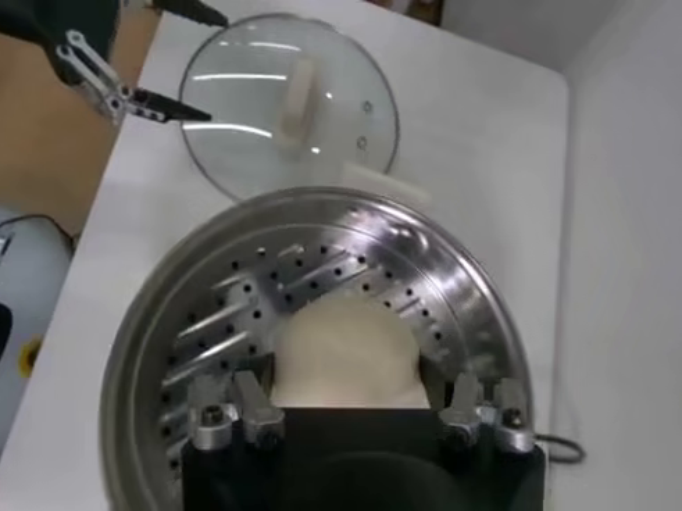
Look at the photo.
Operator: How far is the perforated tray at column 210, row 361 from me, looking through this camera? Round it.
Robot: ~0.34 m.
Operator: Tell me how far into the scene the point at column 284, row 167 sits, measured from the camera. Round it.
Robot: ~0.56 m.
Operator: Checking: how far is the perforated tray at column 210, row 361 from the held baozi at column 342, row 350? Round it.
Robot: ~0.16 m.
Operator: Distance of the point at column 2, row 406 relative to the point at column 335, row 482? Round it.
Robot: ~1.00 m.
